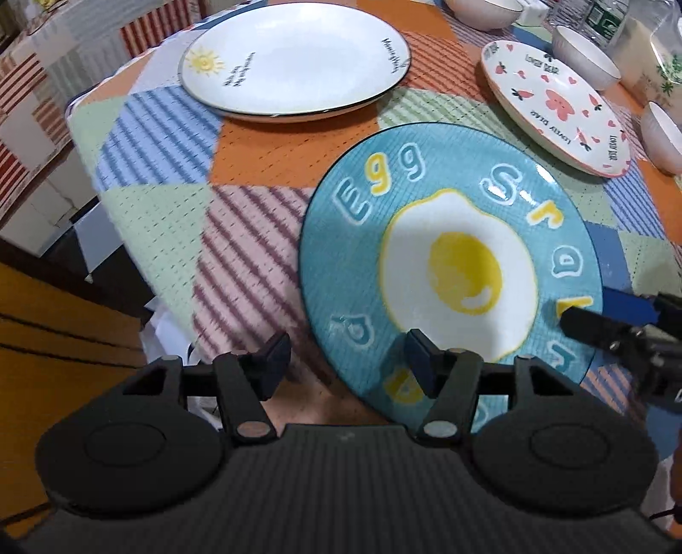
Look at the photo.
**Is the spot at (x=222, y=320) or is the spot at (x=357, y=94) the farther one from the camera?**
spot at (x=357, y=94)

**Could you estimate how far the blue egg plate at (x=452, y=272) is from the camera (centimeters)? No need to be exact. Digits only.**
18

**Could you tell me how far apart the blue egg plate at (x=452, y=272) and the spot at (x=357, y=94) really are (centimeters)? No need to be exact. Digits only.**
16

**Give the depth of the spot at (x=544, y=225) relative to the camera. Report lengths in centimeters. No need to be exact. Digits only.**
20

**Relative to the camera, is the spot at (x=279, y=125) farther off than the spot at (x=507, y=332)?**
Yes.

